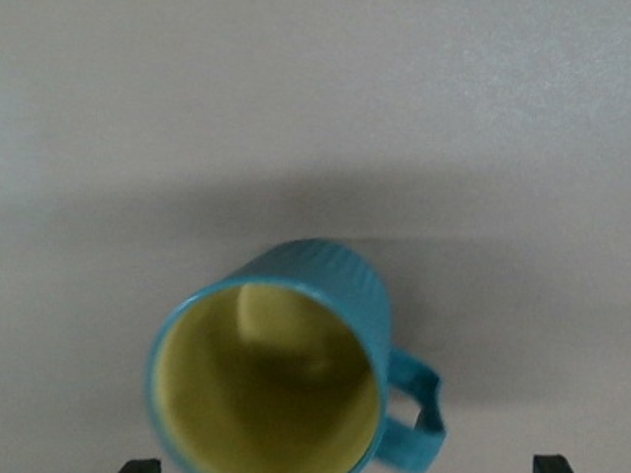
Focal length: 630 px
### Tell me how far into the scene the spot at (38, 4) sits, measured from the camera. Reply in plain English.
The distance between the lens and the spot at (38, 4) is 12.1 inches.

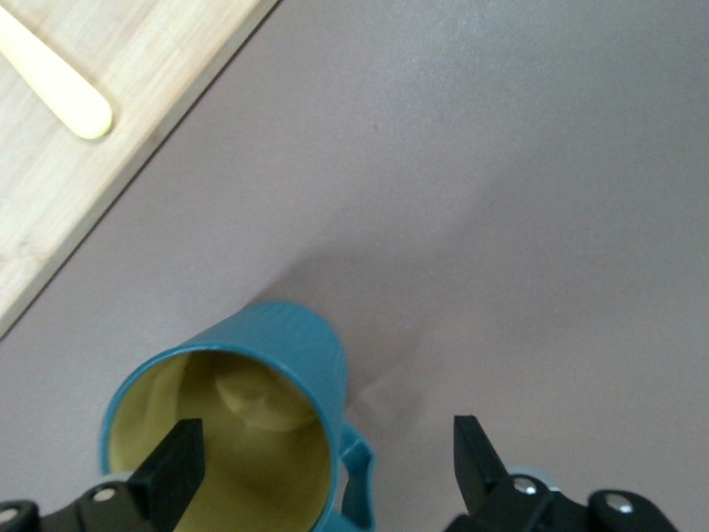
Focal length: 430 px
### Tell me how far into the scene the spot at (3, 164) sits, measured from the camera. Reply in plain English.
The distance between the lens and the spot at (3, 164) is 8.2 inches.

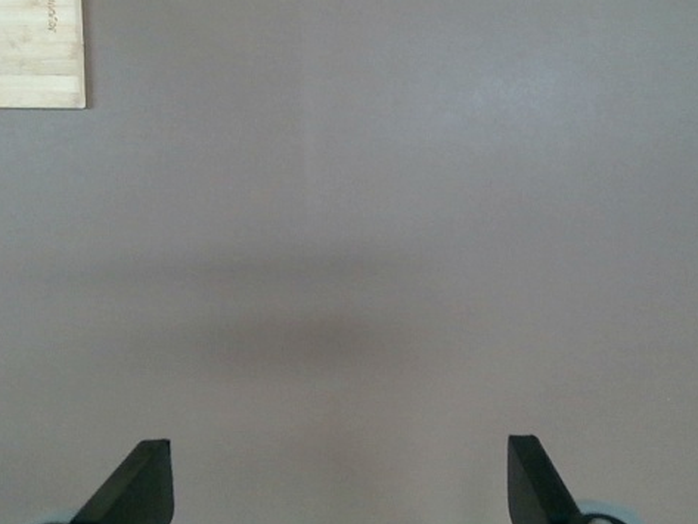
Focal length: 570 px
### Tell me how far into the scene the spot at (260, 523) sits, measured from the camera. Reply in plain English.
The distance between the lens and the spot at (260, 523) is 29.7 inches.

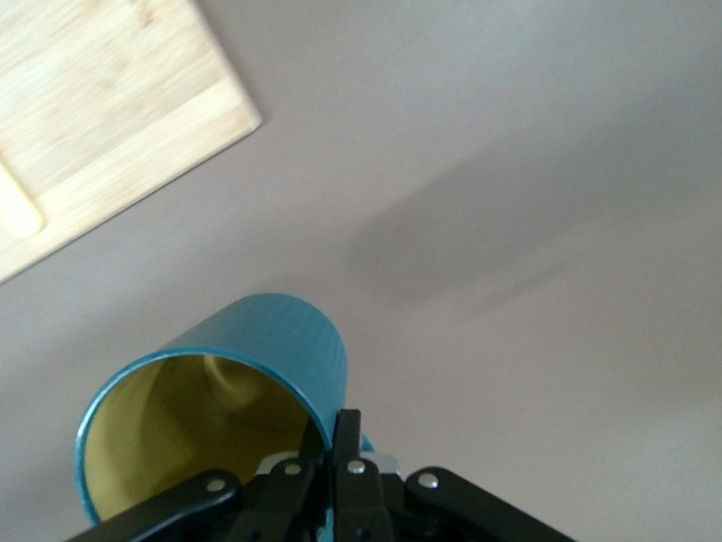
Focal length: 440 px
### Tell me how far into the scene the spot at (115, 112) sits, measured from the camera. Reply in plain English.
The distance between the lens and the spot at (115, 112) is 11.8 inches.

